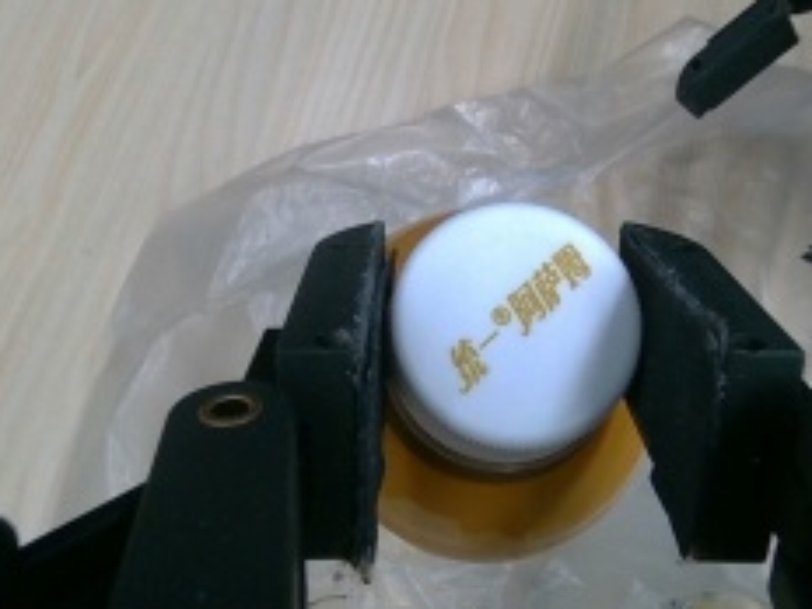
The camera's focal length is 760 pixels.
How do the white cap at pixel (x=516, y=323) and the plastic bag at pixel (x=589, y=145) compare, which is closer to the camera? white cap
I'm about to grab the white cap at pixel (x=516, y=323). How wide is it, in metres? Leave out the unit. 0.030
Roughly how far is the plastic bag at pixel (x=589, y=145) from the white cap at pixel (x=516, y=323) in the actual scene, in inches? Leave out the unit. 10.2
